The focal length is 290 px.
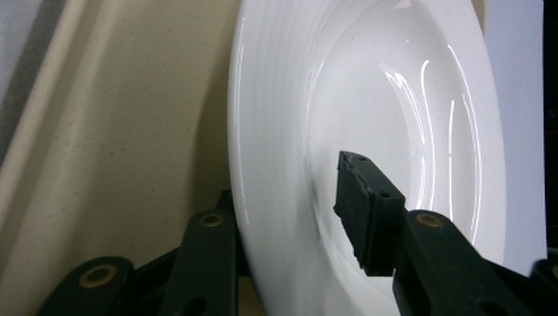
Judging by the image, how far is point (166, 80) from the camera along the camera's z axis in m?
0.095

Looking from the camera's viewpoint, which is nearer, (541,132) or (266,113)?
(266,113)

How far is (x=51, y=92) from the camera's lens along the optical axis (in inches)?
3.01

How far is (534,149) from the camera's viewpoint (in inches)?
15.77

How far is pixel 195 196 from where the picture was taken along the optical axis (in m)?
0.093

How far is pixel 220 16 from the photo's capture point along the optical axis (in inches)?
4.30

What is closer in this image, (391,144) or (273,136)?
(273,136)

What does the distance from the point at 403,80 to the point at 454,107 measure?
4.2 centimetres

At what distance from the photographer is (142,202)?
0.090 meters

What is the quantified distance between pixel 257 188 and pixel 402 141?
0.130m

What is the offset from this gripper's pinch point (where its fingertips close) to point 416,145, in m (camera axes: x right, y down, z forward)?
(0.078, -0.016, 0.067)

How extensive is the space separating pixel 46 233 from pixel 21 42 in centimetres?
5.0

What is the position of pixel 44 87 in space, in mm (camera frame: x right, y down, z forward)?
(-62, -19, 75)

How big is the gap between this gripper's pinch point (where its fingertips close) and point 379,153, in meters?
0.069

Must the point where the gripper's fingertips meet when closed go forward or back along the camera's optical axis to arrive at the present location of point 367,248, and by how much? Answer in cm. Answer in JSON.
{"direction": "back", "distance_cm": 3.7}

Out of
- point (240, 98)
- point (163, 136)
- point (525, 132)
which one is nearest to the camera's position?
point (240, 98)

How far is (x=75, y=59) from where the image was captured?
0.264ft

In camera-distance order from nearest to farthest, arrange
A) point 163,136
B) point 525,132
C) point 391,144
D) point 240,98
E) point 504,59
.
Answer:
point 240,98, point 163,136, point 391,144, point 504,59, point 525,132

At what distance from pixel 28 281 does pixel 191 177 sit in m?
0.050

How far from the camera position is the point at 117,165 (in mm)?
86

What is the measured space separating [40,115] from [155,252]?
49 millimetres

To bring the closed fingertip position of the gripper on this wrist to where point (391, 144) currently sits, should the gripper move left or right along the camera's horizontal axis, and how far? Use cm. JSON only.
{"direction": "right", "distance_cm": 5.8}

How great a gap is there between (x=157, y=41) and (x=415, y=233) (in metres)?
0.095

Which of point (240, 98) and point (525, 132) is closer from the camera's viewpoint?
point (240, 98)

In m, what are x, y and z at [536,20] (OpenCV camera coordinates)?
(0.410, -0.219, 0.451)

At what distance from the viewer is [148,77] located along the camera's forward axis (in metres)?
0.092

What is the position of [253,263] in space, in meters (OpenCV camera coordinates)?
(-0.006, 0.027, 0.072)
